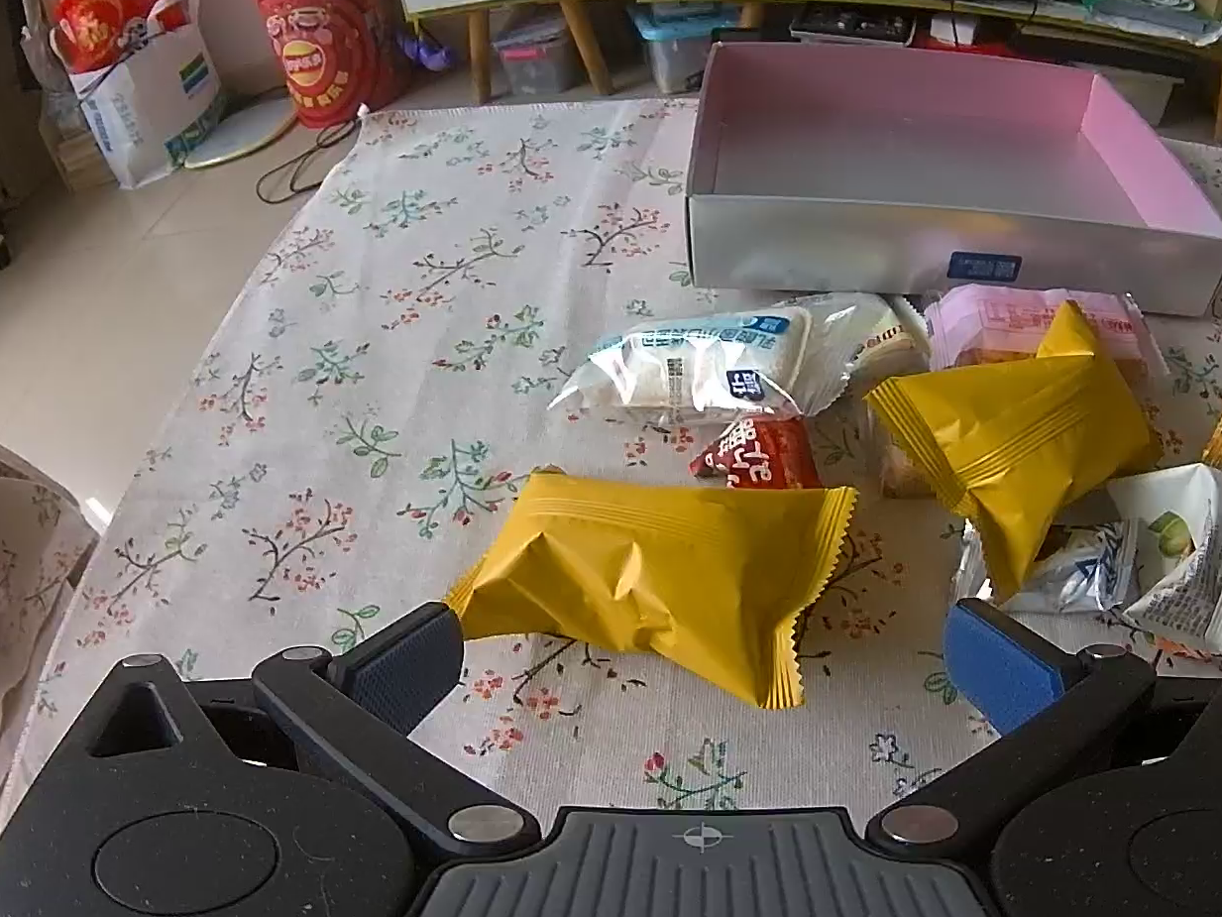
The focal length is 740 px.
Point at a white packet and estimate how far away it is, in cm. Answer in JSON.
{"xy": [778, 360], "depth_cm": 23.4}
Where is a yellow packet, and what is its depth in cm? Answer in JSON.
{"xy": [706, 579], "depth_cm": 18.9}
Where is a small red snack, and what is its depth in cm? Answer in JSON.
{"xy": [755, 454], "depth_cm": 22.8}
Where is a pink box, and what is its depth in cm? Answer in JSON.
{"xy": [843, 168], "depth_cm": 38.0}
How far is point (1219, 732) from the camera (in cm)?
6.6
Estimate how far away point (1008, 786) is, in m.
0.065
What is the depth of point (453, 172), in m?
0.415
